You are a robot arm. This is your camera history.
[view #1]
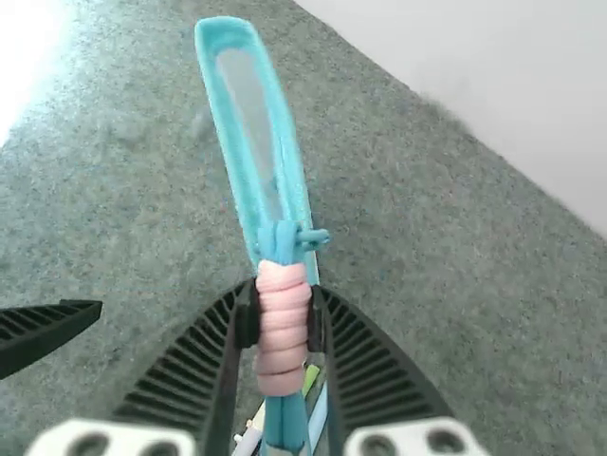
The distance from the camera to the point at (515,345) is 0.369 meters.
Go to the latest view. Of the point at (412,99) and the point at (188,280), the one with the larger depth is the point at (412,99).
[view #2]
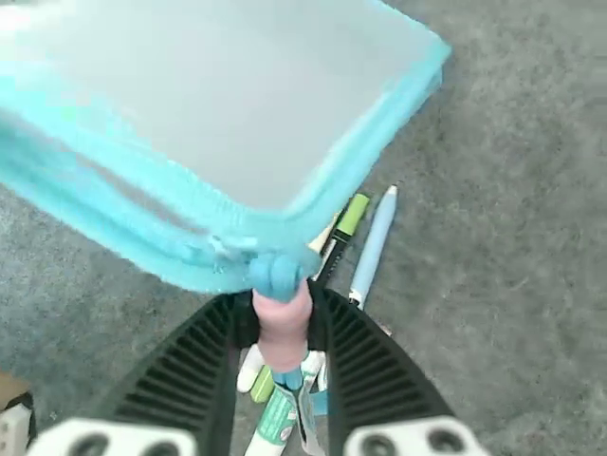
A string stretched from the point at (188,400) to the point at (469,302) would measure 0.222 meters.
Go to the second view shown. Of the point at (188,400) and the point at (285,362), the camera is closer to the point at (188,400).
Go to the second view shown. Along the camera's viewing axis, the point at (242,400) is 0.266 meters out.
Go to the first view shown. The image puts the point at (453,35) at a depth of 0.396 meters.
